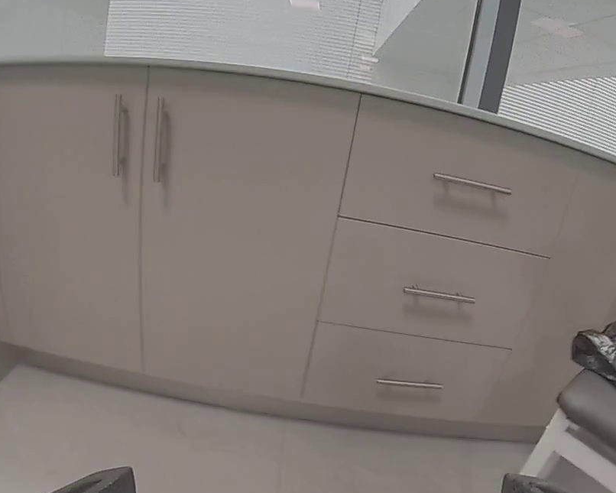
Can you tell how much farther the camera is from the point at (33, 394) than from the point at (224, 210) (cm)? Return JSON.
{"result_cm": 11.3}
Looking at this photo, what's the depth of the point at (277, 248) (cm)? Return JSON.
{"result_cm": 74.0}
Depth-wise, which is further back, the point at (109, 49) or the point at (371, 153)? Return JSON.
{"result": "point at (109, 49)"}
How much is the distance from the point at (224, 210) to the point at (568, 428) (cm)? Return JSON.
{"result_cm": 67.5}
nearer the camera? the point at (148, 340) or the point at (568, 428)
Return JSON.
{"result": "point at (568, 428)"}
